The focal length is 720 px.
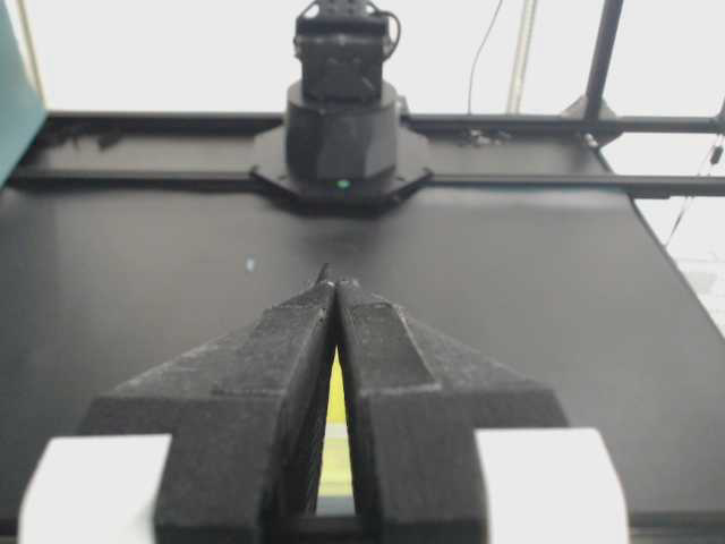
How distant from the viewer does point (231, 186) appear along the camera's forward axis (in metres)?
0.68

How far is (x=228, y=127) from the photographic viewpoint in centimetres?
81.1

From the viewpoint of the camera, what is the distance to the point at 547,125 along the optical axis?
82.9 centimetres

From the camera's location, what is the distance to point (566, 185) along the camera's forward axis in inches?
27.33

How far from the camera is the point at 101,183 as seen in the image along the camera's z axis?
682 millimetres
